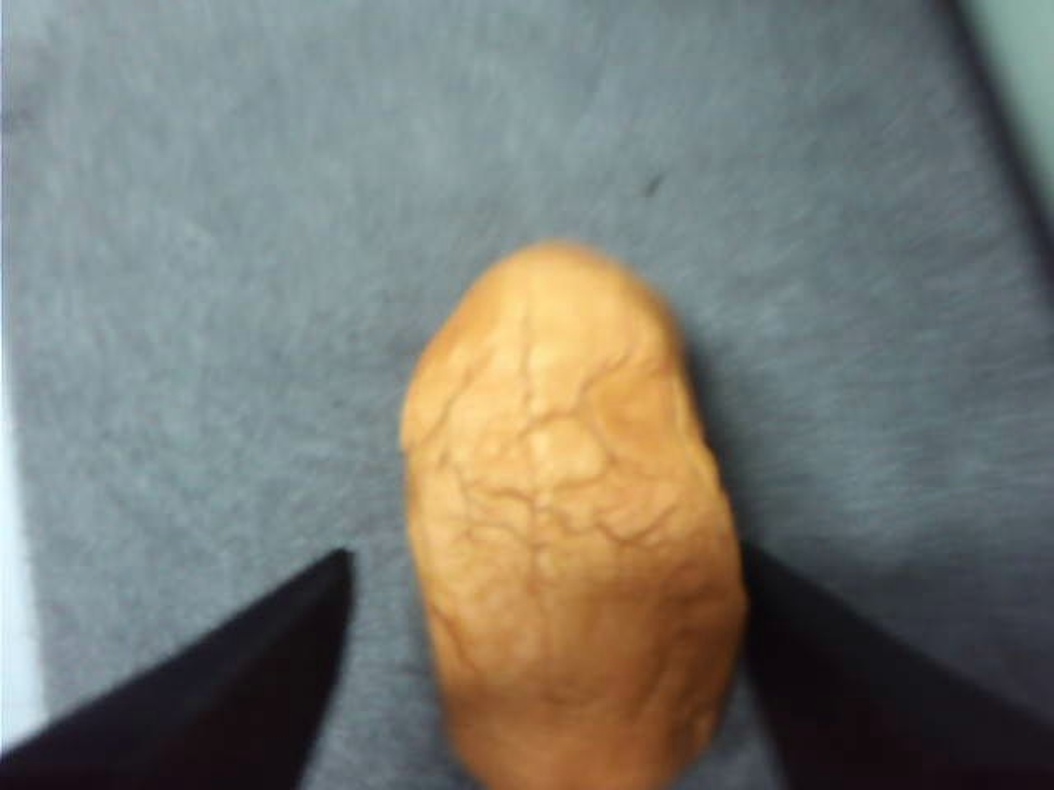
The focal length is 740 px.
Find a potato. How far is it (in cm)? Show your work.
Location: (570, 529)
Opposite edges: (414, 553), (723, 492)
Size in pixels = √((723 - 414)² + (553 - 492)²) = 315 px
True size ≈ 4.7 cm
Distance from the camera = focal length · true size / size in pixels = 740 · 4.7 / 315 = 11.0 cm
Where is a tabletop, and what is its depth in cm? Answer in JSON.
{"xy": [200, 297], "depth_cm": 15.9}
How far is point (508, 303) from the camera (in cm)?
11.8
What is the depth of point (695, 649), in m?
0.10
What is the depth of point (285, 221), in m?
0.16
